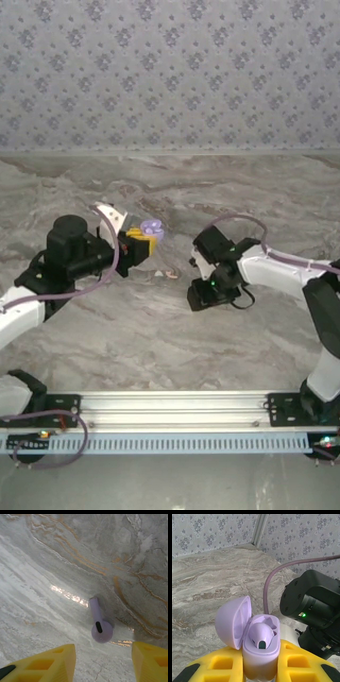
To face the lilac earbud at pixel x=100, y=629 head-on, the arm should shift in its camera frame up.
